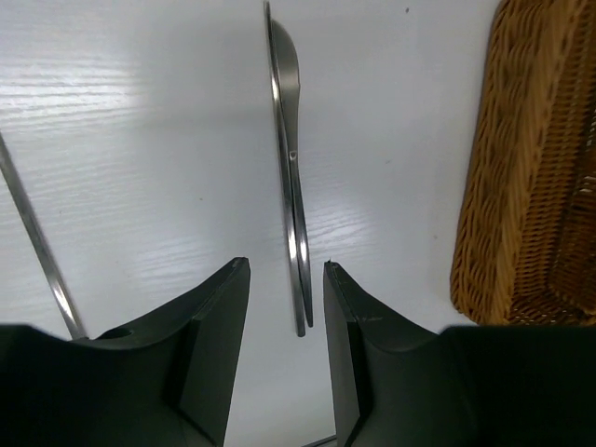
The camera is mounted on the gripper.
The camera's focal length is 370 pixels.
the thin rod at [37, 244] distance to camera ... 8.2 inches
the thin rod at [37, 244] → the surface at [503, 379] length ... 9.6 inches
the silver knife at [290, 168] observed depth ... 9.6 inches
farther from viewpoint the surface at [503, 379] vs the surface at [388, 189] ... The surface at [388, 189]
